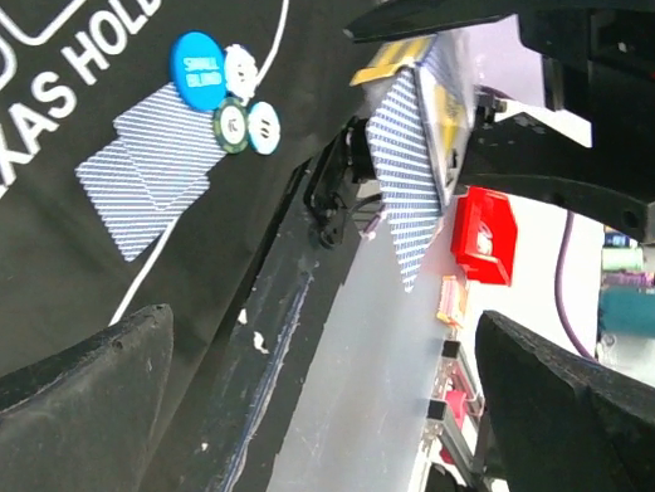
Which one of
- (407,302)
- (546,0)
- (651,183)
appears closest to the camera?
(546,0)

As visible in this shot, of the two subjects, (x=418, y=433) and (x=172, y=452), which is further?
(x=418, y=433)

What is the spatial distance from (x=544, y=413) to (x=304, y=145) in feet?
1.330

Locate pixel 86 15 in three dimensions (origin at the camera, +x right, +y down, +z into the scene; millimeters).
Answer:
(-127, -121, 285)

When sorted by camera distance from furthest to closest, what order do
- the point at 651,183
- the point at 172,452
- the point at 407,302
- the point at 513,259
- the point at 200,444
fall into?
the point at 513,259 > the point at 407,302 > the point at 200,444 > the point at 172,452 > the point at 651,183

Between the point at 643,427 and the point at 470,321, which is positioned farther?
the point at 470,321

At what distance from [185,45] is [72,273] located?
16.0cm

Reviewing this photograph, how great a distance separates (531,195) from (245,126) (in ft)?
0.772

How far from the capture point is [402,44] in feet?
0.686

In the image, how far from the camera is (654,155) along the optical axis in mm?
202

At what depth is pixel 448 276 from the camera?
2.960 feet

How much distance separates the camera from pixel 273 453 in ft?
1.513

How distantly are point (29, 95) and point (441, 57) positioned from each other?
194mm

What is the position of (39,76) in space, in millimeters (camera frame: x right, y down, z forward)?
(-140, -83, 264)

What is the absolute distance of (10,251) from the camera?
255 millimetres

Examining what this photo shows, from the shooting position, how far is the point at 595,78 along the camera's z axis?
216mm

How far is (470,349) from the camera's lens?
3.270 feet

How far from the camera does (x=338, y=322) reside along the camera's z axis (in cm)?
55.8

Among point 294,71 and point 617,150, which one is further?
point 294,71

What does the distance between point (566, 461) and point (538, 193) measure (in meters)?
0.167

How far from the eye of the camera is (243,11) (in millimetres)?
401

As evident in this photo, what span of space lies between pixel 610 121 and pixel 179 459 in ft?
1.062

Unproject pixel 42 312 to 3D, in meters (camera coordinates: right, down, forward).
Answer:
(-0.143, 0.033, 0.270)
